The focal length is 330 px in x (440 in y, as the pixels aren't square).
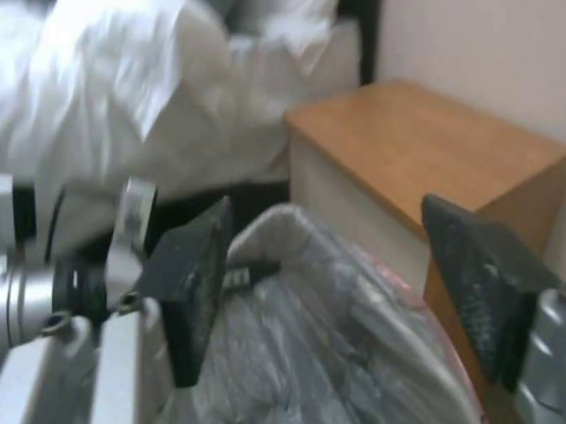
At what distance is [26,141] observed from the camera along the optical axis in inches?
15.34

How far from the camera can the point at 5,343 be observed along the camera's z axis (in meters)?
0.239

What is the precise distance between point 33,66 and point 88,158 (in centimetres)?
9.8

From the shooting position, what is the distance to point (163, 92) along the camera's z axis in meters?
0.401

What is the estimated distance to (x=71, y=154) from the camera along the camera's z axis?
0.410 metres

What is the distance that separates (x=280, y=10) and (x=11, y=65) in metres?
0.356

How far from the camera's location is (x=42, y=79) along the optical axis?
0.401m

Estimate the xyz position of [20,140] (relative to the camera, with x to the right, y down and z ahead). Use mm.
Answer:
(-299, -61, 388)

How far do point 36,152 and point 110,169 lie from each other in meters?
0.076

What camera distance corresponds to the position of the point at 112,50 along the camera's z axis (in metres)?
0.420

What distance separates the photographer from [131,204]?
0.297m

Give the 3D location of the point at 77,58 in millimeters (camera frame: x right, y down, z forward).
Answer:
(-255, -144, 422)

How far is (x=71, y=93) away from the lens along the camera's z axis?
16.17 inches

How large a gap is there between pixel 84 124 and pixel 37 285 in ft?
0.697

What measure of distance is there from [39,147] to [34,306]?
20.9 cm

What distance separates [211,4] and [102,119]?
21.8 centimetres

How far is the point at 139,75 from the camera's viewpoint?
410mm

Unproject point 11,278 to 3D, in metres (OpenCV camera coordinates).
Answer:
(-0.195, 0.036, 0.246)
